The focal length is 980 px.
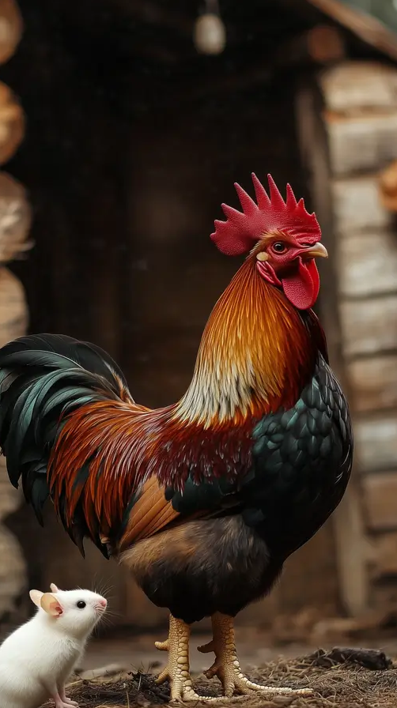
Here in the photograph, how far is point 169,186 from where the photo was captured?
700 centimetres

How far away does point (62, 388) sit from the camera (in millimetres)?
3799

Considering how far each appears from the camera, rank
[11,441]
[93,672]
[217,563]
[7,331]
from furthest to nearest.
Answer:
[7,331], [93,672], [11,441], [217,563]

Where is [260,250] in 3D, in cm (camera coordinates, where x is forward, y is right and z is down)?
(341, 22, -36)

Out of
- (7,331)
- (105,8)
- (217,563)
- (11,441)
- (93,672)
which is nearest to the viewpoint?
(217,563)

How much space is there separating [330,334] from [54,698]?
3286mm

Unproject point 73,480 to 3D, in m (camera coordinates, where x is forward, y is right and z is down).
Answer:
(3.66, -0.47, 0.47)

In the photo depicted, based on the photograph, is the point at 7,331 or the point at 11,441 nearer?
the point at 11,441

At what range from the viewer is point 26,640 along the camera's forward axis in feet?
10.6

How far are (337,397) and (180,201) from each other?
391cm

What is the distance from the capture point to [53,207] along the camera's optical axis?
6504 millimetres

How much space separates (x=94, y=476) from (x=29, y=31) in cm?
363

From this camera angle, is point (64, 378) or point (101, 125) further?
point (101, 125)

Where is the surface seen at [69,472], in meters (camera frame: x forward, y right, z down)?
(3.69, -0.49, 0.45)

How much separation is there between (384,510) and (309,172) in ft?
7.05

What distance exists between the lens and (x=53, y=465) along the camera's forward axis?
3.73 m

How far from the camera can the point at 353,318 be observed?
5922 millimetres

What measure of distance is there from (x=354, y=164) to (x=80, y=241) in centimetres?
200

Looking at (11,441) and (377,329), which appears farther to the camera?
(377,329)

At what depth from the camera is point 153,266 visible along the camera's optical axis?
23.1 feet

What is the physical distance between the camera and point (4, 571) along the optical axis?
5247 millimetres

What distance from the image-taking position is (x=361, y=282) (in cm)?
594

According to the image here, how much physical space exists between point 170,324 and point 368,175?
71.1 inches
